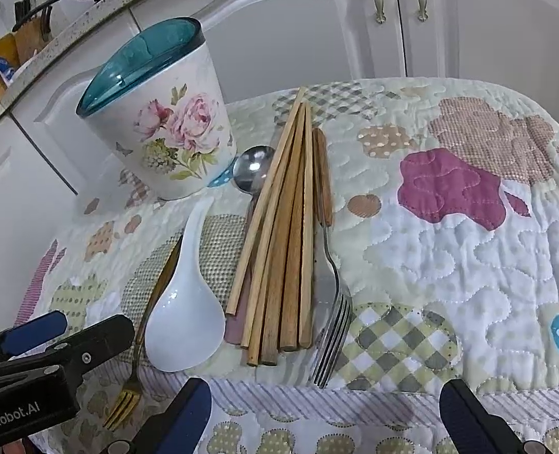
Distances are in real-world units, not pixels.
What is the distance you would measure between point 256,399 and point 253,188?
151 millimetres

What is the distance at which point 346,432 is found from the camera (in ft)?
0.37

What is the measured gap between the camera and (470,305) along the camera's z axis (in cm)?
13.3

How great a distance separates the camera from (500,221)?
159 mm

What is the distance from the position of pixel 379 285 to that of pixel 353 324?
26mm

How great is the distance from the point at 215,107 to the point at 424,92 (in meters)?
0.20

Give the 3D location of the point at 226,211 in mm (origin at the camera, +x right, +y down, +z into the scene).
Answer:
(-40, -13, 239)

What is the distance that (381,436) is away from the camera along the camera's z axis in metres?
0.11

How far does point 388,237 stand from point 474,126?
14.6 cm

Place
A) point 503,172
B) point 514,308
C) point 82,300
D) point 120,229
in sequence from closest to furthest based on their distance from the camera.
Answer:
1. point 514,308
2. point 503,172
3. point 82,300
4. point 120,229

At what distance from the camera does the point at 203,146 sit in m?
0.25

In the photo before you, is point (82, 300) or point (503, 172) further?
point (82, 300)

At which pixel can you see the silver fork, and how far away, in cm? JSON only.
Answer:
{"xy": [339, 318], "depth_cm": 15.2}

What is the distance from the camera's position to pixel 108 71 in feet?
0.81

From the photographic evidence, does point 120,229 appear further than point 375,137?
Yes

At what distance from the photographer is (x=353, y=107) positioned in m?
0.28

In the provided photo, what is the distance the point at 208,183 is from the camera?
273mm

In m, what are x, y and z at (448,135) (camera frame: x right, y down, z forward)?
(0.131, -0.081, 0.224)
